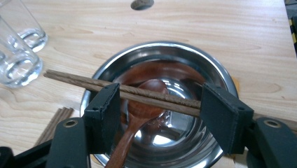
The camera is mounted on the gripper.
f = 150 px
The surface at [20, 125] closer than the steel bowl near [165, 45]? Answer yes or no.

no

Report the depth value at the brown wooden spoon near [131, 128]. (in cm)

12.6 cm

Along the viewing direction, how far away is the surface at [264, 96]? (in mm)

169 mm

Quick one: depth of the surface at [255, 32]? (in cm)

22.5 cm

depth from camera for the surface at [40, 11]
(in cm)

36.7 cm

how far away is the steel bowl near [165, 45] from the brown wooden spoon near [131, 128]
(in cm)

9.5 cm

